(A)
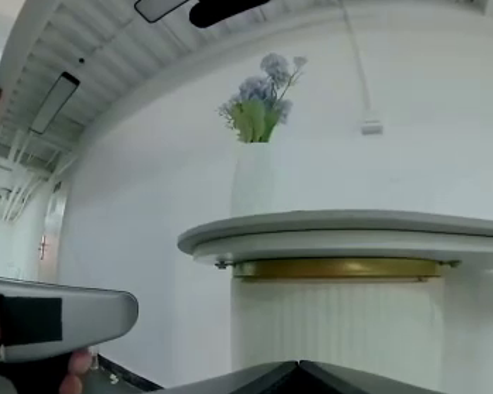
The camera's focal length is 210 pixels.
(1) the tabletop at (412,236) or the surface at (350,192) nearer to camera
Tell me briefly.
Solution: The tabletop at (412,236) is nearer the lens.
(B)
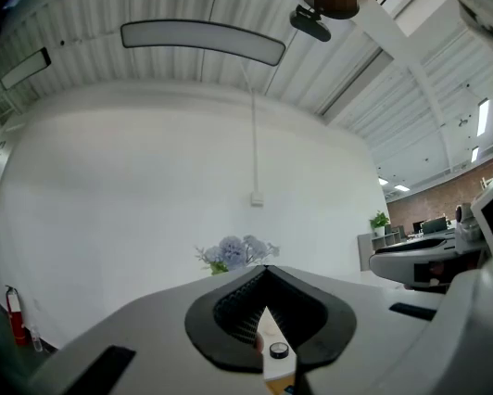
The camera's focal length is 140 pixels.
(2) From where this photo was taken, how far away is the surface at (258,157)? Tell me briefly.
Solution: Approximately 1.084 m.
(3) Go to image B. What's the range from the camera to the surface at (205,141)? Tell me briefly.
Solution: Looks like 1.014 m.
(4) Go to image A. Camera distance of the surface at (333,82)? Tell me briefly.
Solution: Estimated at 0.996 m.
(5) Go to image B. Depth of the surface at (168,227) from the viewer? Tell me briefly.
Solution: It's about 0.774 m away.
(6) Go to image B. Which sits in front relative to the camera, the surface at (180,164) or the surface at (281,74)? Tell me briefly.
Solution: The surface at (180,164) is closer to the camera.
